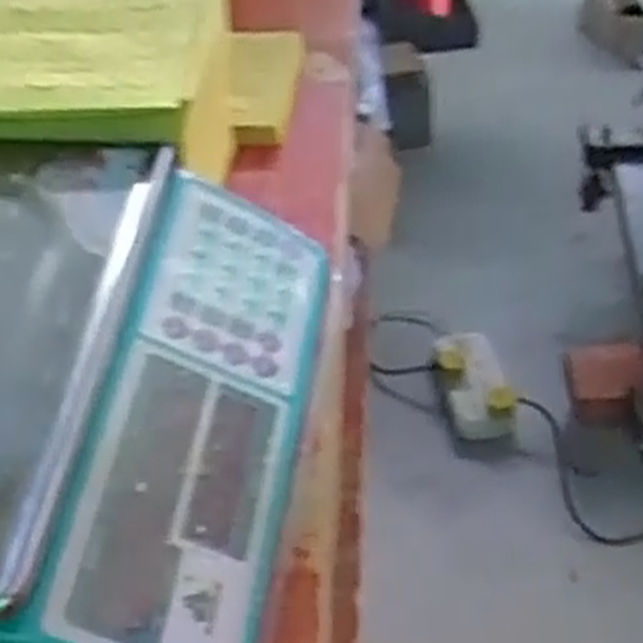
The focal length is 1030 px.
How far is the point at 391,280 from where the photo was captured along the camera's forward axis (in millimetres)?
1953

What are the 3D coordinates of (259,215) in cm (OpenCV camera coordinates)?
(-3.7, -6.1, 60.4)

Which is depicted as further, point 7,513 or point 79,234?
point 79,234

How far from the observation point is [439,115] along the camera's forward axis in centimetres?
222.0

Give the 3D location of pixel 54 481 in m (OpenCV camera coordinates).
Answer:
(-0.115, 0.069, 0.433)

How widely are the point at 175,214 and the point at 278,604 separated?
218 mm

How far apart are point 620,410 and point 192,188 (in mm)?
1023

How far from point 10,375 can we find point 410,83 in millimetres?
1746

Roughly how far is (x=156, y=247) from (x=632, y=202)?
148.7cm

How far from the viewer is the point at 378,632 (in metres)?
1.37

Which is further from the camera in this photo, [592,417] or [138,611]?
[592,417]

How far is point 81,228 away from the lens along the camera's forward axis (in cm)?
52.6

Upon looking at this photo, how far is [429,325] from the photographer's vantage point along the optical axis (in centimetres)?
179.7

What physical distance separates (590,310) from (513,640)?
0.70 m

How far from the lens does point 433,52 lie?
85.47 inches

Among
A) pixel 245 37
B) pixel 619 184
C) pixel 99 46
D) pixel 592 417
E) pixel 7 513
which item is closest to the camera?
pixel 7 513

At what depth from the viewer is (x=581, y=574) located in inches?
57.29

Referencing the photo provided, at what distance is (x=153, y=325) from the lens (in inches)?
20.39

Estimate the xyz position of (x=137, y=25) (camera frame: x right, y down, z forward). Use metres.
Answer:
(-0.109, -0.175, 0.617)

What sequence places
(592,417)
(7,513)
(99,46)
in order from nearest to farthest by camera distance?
(7,513) < (99,46) < (592,417)

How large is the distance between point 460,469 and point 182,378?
1143 mm

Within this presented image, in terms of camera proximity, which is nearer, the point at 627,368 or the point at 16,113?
the point at 16,113

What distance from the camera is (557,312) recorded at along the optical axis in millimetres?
1835
